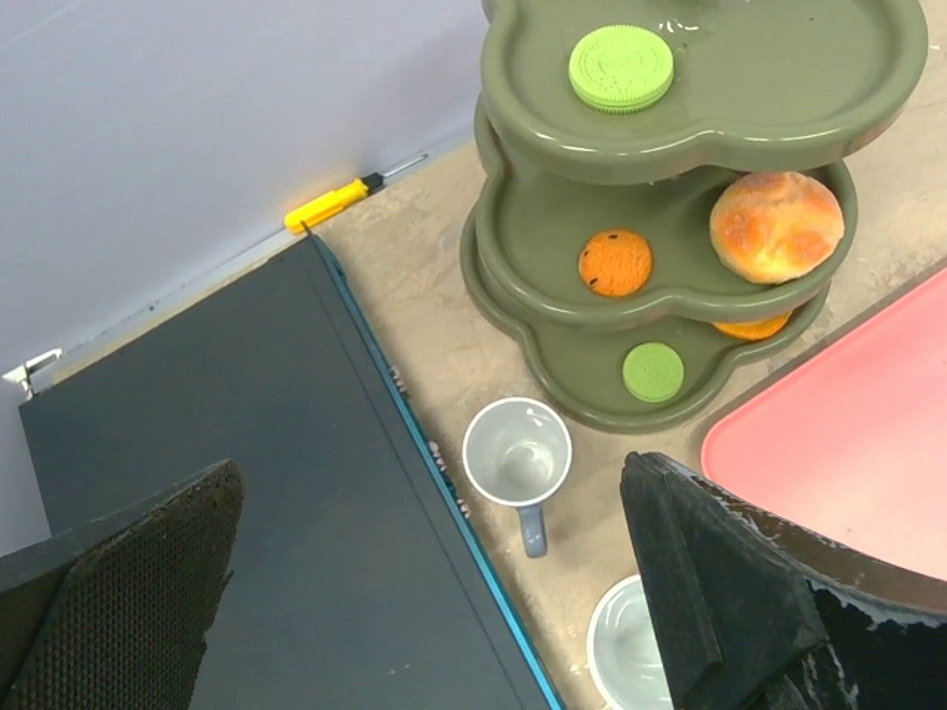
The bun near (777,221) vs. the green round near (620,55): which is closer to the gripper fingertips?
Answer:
green round
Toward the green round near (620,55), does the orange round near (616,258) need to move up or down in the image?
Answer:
up
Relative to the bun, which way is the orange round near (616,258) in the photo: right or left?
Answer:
left
